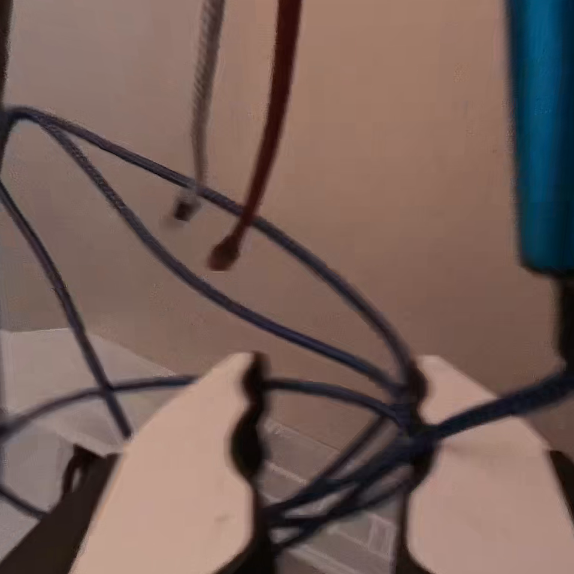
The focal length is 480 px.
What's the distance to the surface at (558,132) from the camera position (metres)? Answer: It's 0.048 m away.
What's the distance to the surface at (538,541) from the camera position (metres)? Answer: It's 0.063 m away.
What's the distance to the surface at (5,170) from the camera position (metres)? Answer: It's 0.305 m away.
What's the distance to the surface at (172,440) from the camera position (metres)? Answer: It's 0.094 m away.
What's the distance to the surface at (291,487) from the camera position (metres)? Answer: It's 0.256 m away.
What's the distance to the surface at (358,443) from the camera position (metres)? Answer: It's 0.232 m away.
